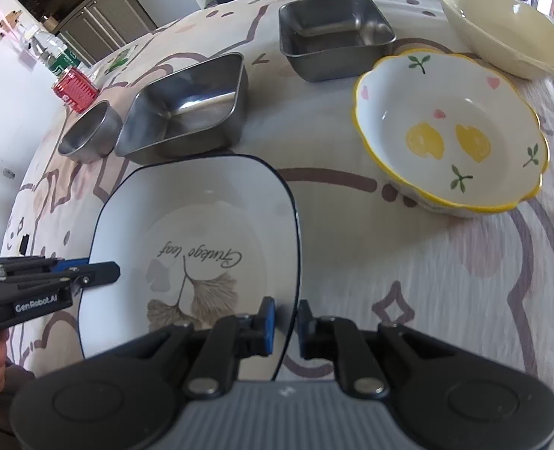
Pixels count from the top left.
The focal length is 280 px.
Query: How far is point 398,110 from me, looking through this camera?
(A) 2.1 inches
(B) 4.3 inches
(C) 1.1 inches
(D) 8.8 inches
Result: D
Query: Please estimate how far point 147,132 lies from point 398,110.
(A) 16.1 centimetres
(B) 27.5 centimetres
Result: B
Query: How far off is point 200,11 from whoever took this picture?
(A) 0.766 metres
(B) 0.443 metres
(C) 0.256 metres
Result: B
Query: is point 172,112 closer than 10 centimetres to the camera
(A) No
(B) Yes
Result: A
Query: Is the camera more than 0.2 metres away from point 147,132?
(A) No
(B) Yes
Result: B
